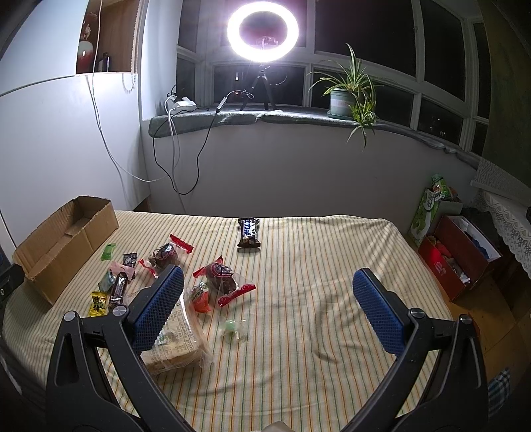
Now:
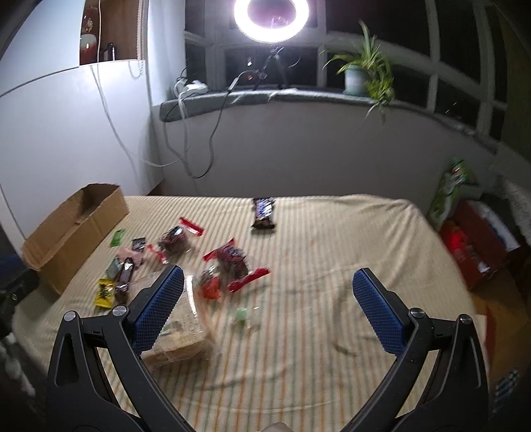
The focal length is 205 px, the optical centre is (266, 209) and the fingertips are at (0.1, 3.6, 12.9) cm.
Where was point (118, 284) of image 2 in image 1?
[112, 297]
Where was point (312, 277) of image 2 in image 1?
[295, 292]
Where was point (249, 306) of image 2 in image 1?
[237, 319]
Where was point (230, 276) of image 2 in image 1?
[219, 292]
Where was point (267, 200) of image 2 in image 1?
[252, 220]
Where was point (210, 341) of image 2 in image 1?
[203, 350]
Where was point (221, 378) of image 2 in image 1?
[214, 384]
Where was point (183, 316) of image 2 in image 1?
[177, 328]
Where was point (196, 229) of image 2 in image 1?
[186, 246]
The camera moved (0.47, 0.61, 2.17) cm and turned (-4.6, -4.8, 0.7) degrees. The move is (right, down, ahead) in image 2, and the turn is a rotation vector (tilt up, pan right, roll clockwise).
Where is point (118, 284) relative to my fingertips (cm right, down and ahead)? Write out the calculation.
Match in image 1: (112, 297)
Lens distortion: too large to triangulate
Estimated depth: about 19.4 cm
Right of the camera: about -18.6 cm
Down from the camera: about 9.4 cm
Offset = (right, down, depth) - fingertips = (-18.6, 9.4, 19.4) - (0.1, 3.6, 12.9) = (-18.7, 5.8, 6.5) cm
Between the fingers? no
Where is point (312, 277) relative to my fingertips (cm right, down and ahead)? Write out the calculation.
Match in image 1: (295, 292)
Lens distortion: small
Corrected for the turn = (295, 292) rotated by (4.6, 4.8, -0.7) degrees = (313, 274)
Parallax in y = 274 - 277 = -3 px, too small to triangulate
Estimated depth: about 24.7 cm
Right of the camera: about 5.8 cm
Down from the camera: about 8.6 cm
Offset = (right, down, depth) - fingertips = (5.8, 8.6, 24.7) - (0.1, 3.6, 12.9) = (5.7, 5.0, 11.8) cm
Between the fingers? no
